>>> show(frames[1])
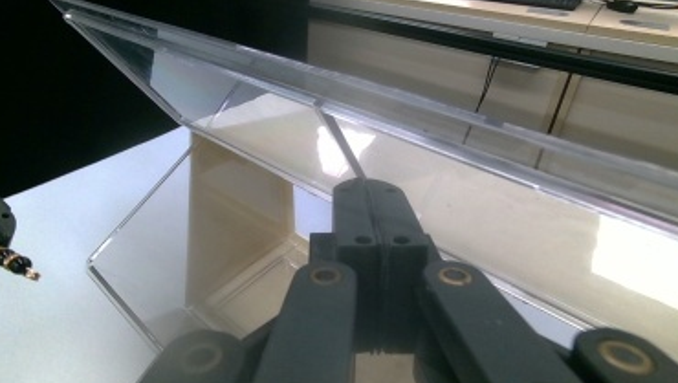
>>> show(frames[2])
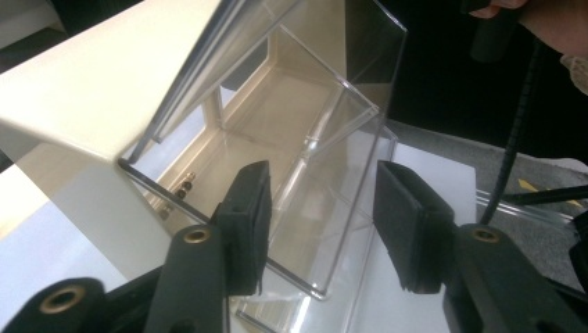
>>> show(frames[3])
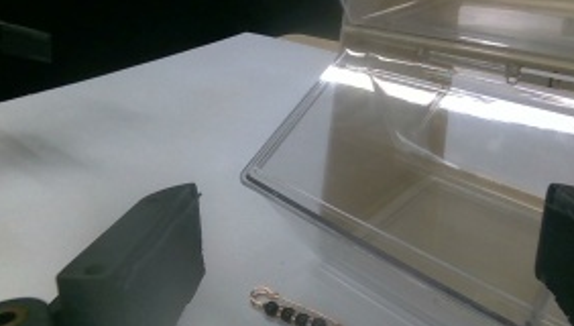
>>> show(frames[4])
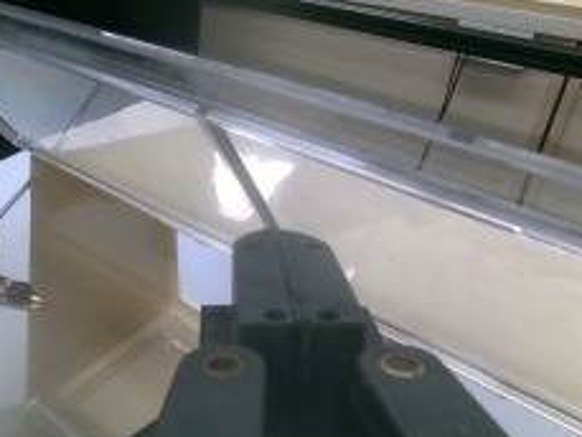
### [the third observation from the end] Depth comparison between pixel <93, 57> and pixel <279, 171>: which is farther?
pixel <279, 171>

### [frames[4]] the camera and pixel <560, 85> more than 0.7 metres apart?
Yep.

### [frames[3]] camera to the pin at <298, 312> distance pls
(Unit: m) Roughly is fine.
0.23

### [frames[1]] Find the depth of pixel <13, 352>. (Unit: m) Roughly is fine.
0.37

